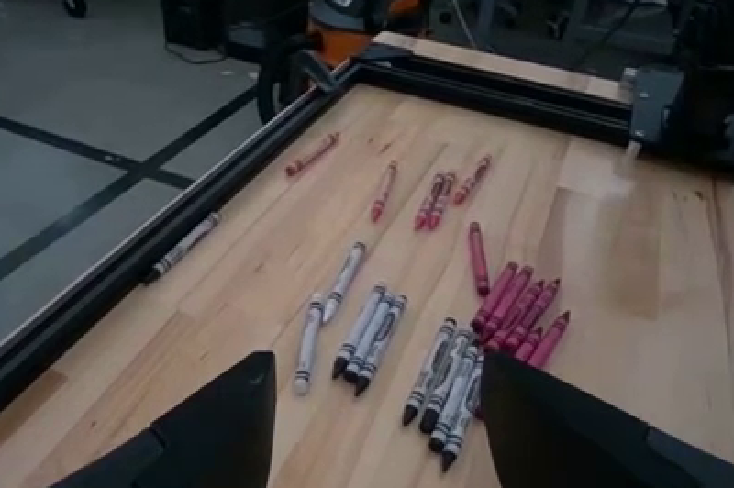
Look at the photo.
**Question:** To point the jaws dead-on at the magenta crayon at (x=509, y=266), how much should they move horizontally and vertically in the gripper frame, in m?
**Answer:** right 0.117 m, then down 0.086 m

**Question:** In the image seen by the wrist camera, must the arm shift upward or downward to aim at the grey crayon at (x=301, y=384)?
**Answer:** down

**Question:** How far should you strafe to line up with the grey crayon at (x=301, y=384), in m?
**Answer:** left 0.031 m

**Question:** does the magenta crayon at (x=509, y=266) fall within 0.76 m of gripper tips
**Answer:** yep

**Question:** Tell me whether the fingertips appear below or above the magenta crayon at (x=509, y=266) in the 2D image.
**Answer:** below

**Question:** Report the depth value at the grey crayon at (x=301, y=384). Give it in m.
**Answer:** approx. 0.352 m

